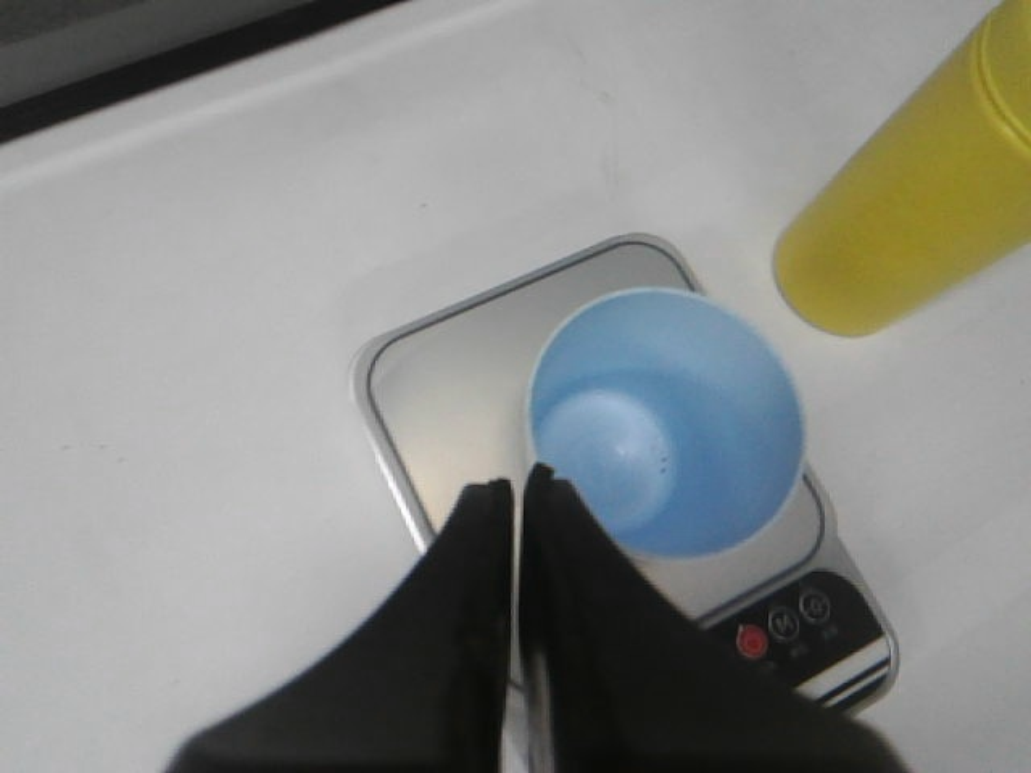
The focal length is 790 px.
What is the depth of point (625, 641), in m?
0.074
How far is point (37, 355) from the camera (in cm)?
31.6
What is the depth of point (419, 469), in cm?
28.4
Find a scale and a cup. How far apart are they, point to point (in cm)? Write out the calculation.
Scale: at (442, 382), depth ~ 29.3 cm
Cup: at (664, 406), depth ~ 26.9 cm
Difference in the image plane ~ 7.8 cm
Depth difference = 29.3 - 26.9 = 2.4 cm
Straight-line distance = sqrt(difference in the image plane**2 + depth difference**2) = sqrt(7.8**2 + 2.4**2) = 8.2 cm
